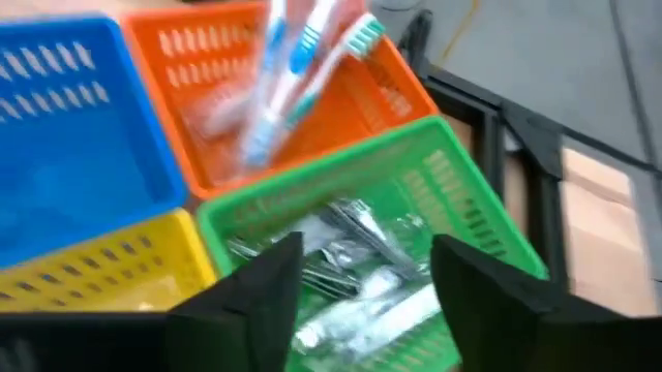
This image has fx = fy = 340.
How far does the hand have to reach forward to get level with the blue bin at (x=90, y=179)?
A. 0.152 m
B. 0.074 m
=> B.
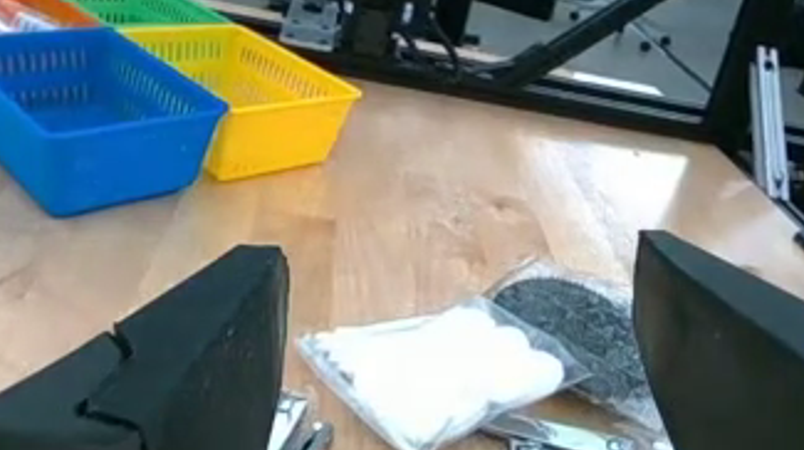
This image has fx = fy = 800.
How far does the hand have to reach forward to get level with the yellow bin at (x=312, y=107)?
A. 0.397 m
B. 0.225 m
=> A.
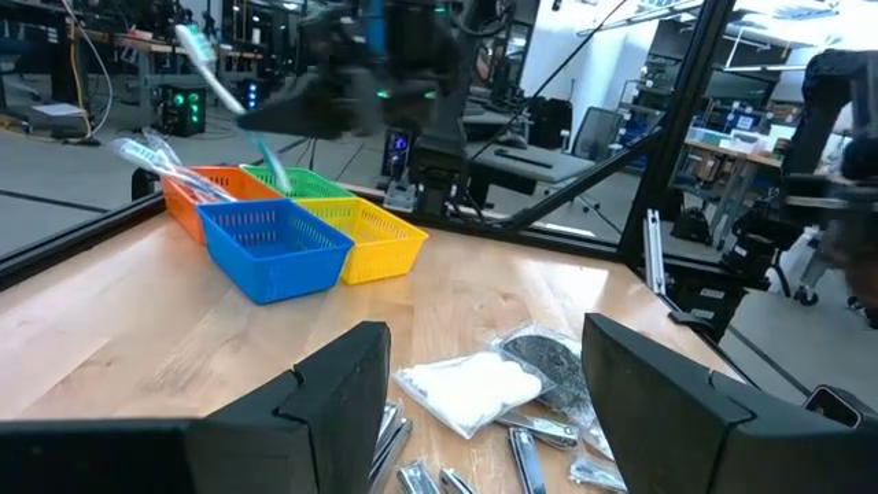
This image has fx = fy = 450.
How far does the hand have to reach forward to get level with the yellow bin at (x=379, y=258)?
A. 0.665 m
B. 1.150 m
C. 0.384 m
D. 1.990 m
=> C.
